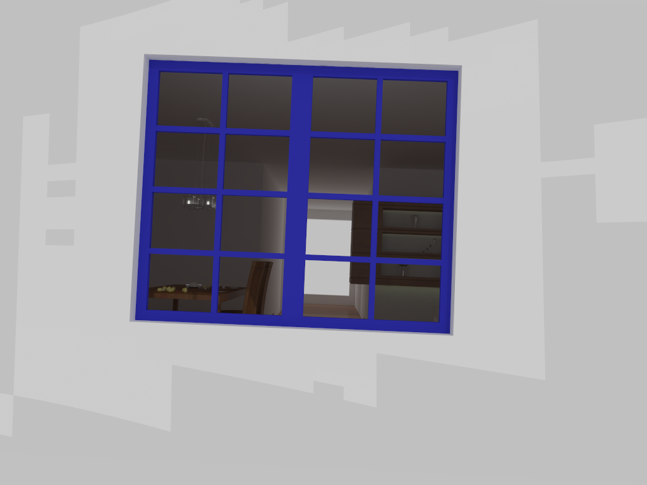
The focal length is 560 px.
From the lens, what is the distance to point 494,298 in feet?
9.60

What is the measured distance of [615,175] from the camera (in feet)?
9.65

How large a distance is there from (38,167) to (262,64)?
4.34 ft

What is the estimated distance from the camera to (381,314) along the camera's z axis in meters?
8.10

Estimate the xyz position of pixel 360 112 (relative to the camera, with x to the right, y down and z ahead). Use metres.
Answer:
(0.35, -1.23, 5.29)

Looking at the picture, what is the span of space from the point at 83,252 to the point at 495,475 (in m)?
2.45

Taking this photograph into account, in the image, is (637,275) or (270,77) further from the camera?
(270,77)

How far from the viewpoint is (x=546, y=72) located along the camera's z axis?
2.97 metres

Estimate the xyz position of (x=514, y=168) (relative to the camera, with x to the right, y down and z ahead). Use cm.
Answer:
(101, -39, 295)

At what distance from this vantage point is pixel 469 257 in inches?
116

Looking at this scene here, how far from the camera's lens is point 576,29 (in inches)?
117

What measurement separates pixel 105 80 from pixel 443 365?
2346mm

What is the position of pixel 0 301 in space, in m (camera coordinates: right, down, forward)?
(-1.71, 0.31, 2.96)

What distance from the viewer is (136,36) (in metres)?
3.01

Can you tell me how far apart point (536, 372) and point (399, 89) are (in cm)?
258

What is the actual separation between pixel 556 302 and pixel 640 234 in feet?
1.87

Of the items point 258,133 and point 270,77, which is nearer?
point 258,133

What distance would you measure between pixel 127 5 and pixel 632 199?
2871 mm

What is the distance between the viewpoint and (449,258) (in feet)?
9.91

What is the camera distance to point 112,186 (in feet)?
9.77

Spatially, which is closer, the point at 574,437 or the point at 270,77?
the point at 574,437
